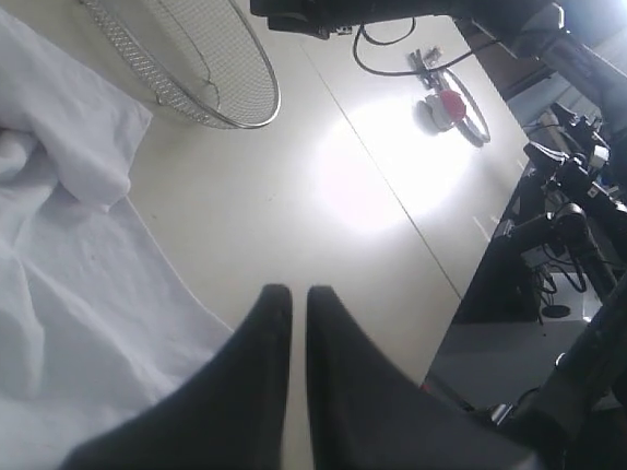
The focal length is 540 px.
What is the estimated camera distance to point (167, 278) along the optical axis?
0.47m

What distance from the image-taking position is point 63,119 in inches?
17.35

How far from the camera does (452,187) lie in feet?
3.86

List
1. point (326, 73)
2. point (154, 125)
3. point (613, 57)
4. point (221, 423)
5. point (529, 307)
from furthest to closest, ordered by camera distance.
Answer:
point (613, 57) → point (529, 307) → point (326, 73) → point (154, 125) → point (221, 423)

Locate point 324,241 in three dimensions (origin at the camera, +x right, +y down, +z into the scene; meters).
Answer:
(0.015, 0.008, 0.703)

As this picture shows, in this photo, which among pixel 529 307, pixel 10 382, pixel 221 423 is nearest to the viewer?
pixel 221 423

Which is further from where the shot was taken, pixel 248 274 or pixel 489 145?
pixel 489 145

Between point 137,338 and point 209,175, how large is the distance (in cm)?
21.8

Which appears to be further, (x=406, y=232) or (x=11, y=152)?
(x=406, y=232)

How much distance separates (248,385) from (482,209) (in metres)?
1.25

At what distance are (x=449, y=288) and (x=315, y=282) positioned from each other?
1.202ft

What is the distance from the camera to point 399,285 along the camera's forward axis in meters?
0.80

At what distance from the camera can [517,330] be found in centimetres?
146.5

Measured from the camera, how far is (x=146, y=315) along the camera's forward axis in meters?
0.44

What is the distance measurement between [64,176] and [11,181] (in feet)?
0.13

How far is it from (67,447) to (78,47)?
37.1 centimetres

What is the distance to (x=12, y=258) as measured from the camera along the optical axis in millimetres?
367

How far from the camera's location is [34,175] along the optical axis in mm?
407

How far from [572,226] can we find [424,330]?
0.56 metres

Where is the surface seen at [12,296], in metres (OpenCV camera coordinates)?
(-0.198, 0.040, 0.359)

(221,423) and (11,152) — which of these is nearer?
(221,423)

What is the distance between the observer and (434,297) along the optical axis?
87.3 cm

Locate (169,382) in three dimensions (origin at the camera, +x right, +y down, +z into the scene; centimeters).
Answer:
(-10.9, 11.1, 41.7)
